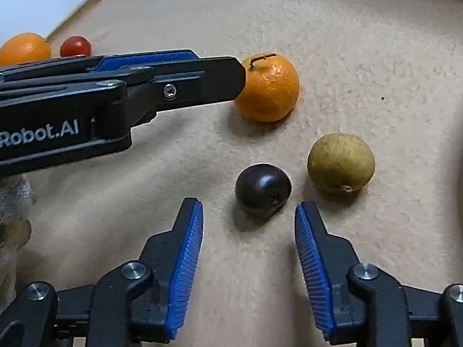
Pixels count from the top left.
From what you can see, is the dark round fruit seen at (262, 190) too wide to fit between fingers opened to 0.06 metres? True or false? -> False
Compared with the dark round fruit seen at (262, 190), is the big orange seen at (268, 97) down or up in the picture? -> Up
